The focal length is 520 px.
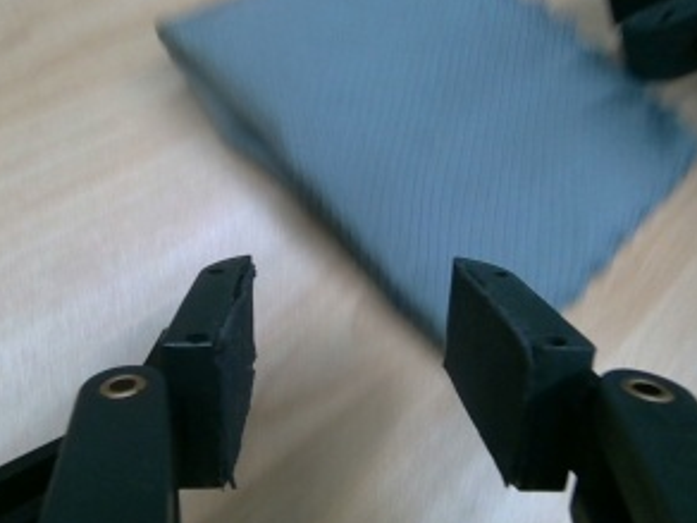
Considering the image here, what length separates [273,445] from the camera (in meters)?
0.109

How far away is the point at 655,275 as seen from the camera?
155mm

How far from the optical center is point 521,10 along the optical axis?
193mm

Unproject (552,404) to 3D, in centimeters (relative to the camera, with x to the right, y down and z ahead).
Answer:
(2.8, 2.0, 7.3)

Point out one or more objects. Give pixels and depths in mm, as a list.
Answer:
- cloth (461, 127): 164 mm

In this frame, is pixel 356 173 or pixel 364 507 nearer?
pixel 364 507

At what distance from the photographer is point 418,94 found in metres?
0.164

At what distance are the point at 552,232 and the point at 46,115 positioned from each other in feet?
0.474

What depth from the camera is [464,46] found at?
7.02 inches

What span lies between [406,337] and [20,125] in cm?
11.5

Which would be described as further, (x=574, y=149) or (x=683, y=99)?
(x=683, y=99)

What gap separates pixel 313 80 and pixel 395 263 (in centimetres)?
6.0

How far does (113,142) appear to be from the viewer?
13.4 cm

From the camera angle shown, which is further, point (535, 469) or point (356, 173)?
point (356, 173)

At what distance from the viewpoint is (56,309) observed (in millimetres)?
111

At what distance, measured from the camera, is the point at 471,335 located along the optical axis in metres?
0.090

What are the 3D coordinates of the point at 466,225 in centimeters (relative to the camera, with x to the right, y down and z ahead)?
(3.2, -1.0, 14.7)

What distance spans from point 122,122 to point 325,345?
3.25 inches
